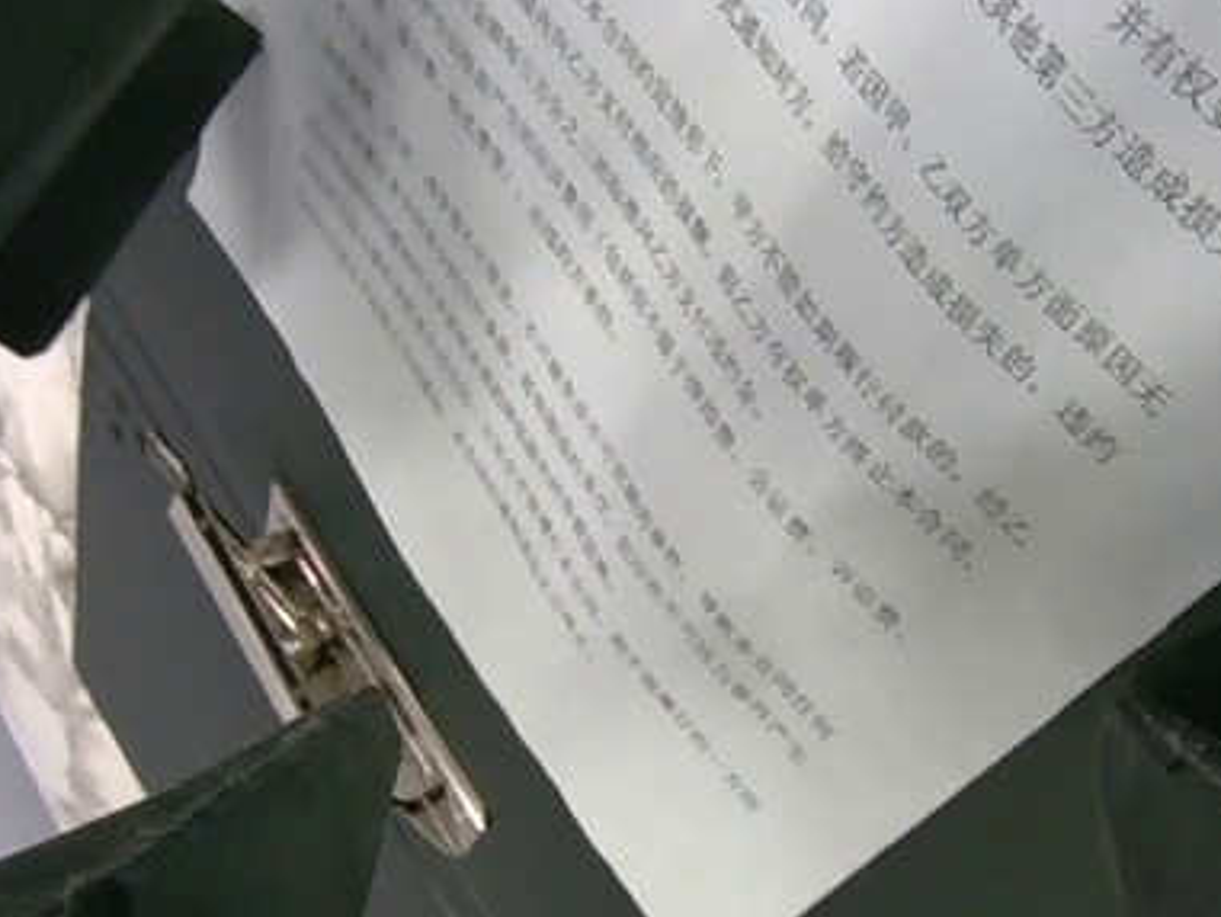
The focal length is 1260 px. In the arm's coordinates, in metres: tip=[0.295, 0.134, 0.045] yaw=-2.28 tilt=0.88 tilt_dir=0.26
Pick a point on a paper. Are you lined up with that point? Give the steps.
Paper: pixel (828, 242)
Where the gripper would land if lowered straight down: (922, 640)
Gap right in the image: about -0.014 m
Gap up in the image: about 0.052 m
Image right, in the arm's axes = (cos(yaw), sin(yaw)) = (cos(-2.28), sin(-2.28)) = (-0.651, -0.759)
Image up, in the arm's axes = (-sin(yaw), cos(yaw)) = (0.759, -0.651)
Move = gap right * image right + gap up * image up = -0.014 * (-0.651, -0.759) + 0.052 * (0.759, -0.651) = (0.049, -0.023) m
Target = tip + move = (0.295, 0.134) + (0.049, -0.023) = (0.344, 0.111) m
Length of the move = sqrt(0.049^2 + (-0.023)^2) = 0.054 m
Lined up (within 0.02 m)? 0.054 >= 0.02, so no
